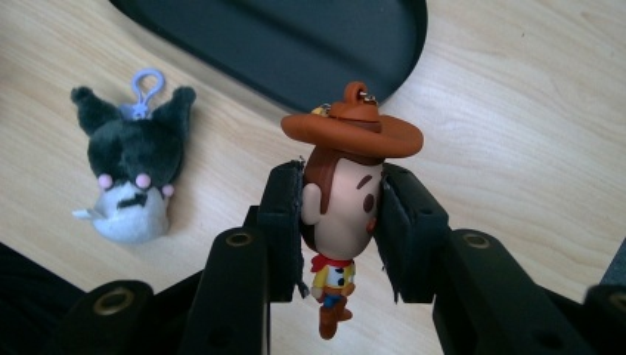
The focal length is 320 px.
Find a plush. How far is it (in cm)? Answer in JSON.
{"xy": [138, 136], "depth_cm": 24.3}
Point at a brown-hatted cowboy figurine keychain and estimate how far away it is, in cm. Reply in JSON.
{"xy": [358, 136], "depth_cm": 8.2}
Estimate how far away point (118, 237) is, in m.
0.240
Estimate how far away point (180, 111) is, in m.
0.258
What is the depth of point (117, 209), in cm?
23.6
